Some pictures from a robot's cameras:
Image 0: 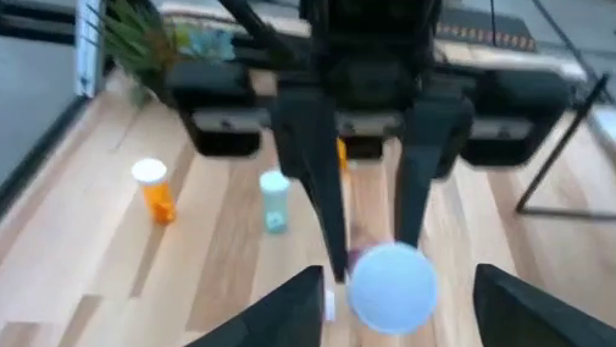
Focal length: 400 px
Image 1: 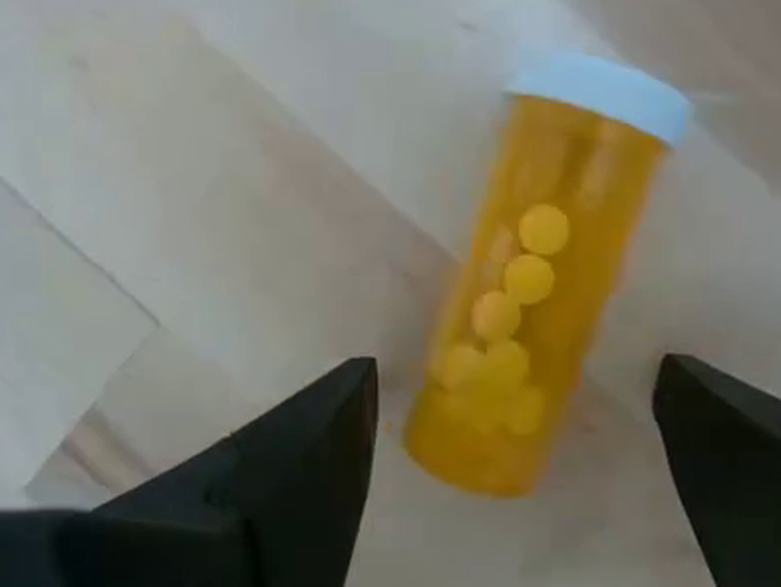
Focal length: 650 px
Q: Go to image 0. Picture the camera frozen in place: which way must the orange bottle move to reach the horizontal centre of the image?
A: right
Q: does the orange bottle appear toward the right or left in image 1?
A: right
